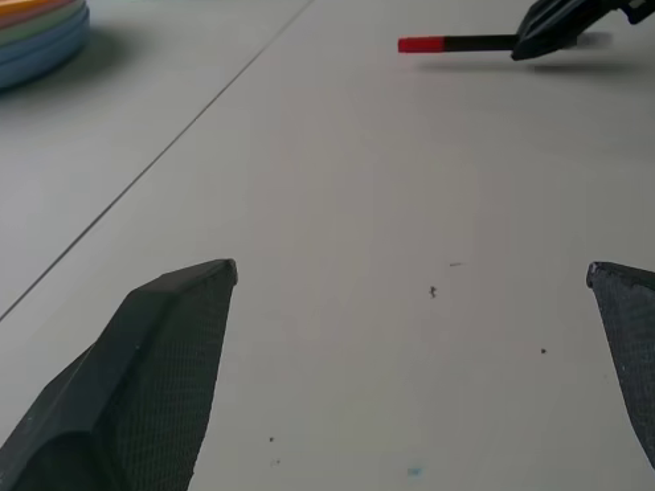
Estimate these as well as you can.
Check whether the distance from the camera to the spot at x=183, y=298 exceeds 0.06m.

Yes.

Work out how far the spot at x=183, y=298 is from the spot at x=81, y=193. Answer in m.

Approx. 0.264m.

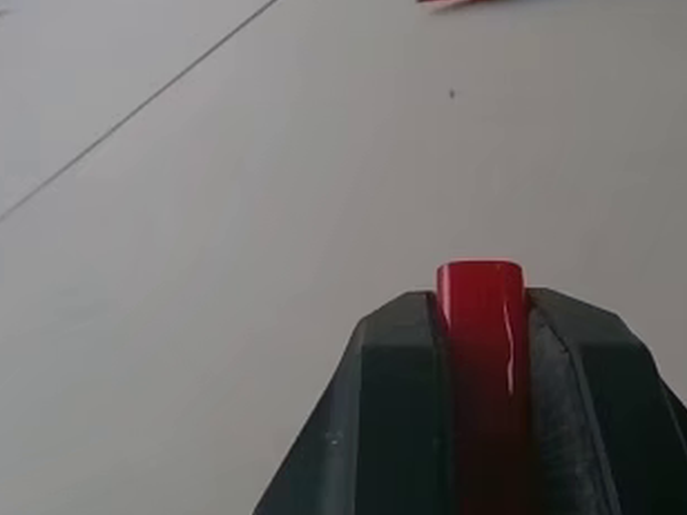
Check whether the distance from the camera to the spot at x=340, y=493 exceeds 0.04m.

Yes.

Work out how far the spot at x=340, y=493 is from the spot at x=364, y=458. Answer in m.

Approx. 0.003m.

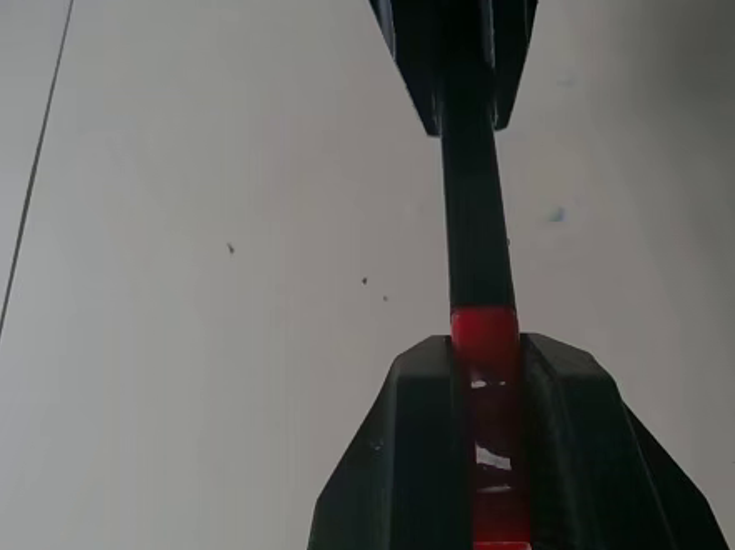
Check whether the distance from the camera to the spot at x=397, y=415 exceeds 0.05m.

Yes.

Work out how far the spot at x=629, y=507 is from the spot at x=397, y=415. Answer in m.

Approx. 0.025m.

